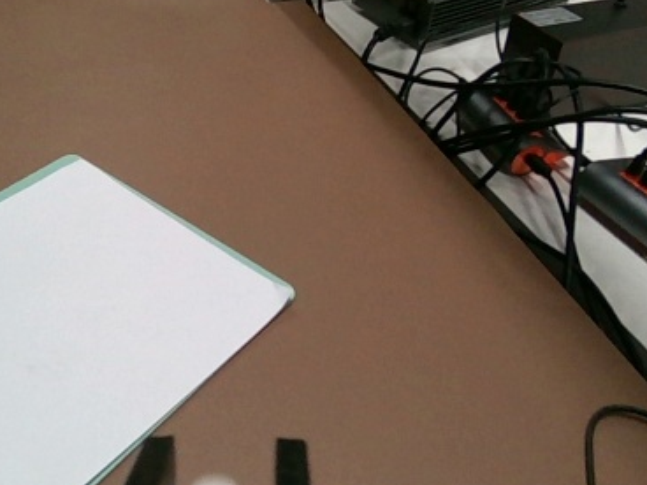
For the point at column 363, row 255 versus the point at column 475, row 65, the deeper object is the point at column 475, row 65.
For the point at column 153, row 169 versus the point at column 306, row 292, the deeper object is the point at column 153, row 169.
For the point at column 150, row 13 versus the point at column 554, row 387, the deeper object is the point at column 150, row 13.
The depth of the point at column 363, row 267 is 18.0 inches.
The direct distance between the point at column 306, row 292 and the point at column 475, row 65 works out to 14.3 inches.
